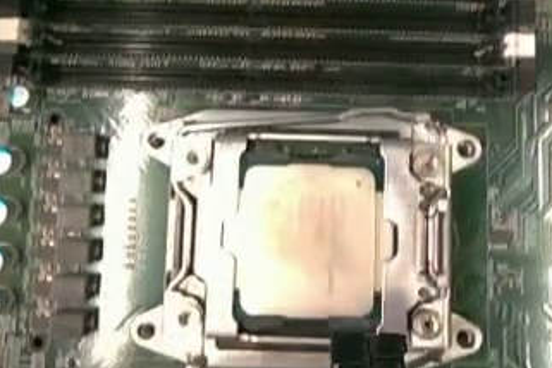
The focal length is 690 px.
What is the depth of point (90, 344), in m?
0.199
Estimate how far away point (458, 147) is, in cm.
20.9
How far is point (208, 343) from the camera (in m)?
0.198
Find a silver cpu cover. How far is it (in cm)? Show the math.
Position in the image: (303, 239)
Endpoints: (167, 240), (449, 240)
Size in the image = 449 − 167 = 282 px
Real size ≈ 8.3 cm
Distance = focal length × real size / size in the image = 690 × 8.3 / 282 = 20.3 cm
